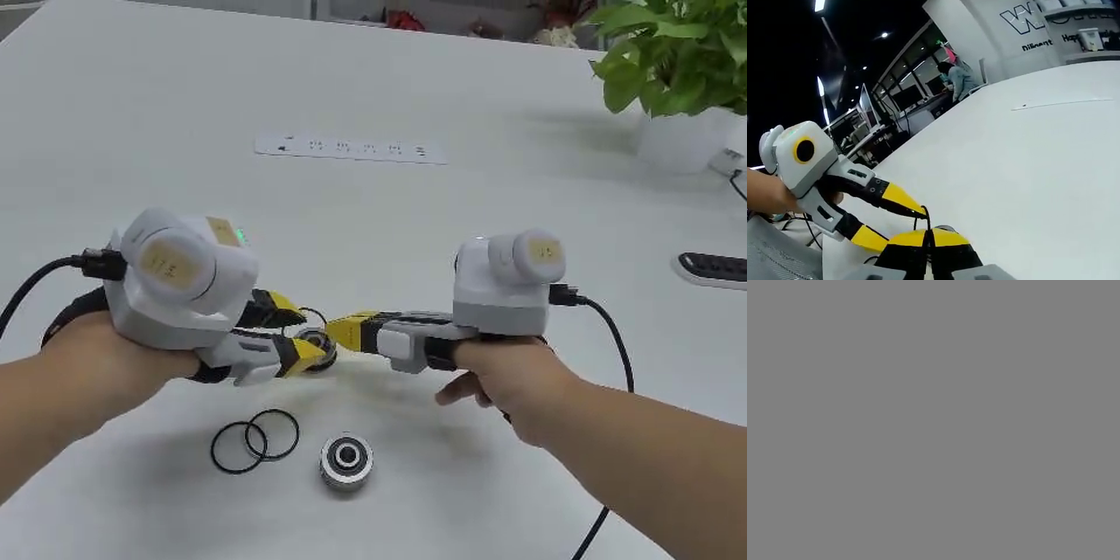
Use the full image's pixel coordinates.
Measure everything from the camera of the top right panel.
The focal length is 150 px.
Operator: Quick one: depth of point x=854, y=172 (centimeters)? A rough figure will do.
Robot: 16
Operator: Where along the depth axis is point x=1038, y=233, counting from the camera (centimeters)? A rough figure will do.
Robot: 9
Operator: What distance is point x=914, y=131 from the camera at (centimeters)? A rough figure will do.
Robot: 239
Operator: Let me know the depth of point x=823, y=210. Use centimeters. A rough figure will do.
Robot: 11
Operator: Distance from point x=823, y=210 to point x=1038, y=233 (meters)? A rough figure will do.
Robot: 0.20
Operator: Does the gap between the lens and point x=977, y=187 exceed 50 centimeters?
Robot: no
